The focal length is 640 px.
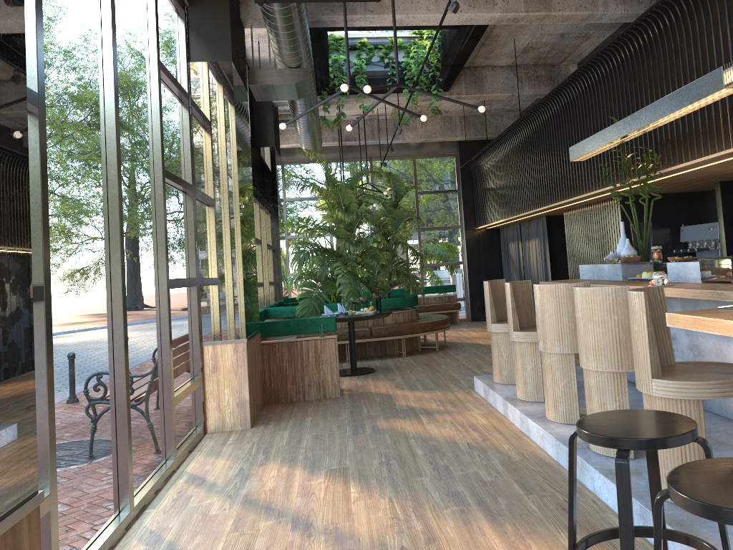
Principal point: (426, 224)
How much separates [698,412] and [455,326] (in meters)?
10.5

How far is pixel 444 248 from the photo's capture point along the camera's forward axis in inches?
561

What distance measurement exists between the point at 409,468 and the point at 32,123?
2.94m

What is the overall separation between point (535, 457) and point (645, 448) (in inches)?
89.5

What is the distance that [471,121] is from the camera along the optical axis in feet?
44.8

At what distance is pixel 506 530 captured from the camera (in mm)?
3091

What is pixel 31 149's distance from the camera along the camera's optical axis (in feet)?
8.79

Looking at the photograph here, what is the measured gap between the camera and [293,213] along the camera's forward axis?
45.4ft

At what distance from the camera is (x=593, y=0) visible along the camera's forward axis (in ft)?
23.2

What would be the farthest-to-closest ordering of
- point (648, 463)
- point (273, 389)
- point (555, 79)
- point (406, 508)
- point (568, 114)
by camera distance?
1. point (555, 79)
2. point (568, 114)
3. point (273, 389)
4. point (406, 508)
5. point (648, 463)

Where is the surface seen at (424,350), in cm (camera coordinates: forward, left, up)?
(983, 3, -195)

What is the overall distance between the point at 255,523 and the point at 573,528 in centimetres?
186

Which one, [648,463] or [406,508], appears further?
[406,508]

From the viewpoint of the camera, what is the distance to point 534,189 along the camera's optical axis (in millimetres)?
9992

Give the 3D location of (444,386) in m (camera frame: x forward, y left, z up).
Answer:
(6.84, -0.19, -1.75)

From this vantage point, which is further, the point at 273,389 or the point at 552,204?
the point at 552,204

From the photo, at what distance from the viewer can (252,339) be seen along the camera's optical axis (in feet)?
19.6

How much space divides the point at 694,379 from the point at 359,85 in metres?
7.40

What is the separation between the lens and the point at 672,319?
2548 millimetres

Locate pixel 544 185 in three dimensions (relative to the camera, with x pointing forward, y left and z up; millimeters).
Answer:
(9494, -1751, 583)

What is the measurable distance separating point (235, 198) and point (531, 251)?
7.26 metres

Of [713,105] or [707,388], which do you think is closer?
[707,388]

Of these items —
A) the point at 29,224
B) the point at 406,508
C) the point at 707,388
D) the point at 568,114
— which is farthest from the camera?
the point at 568,114
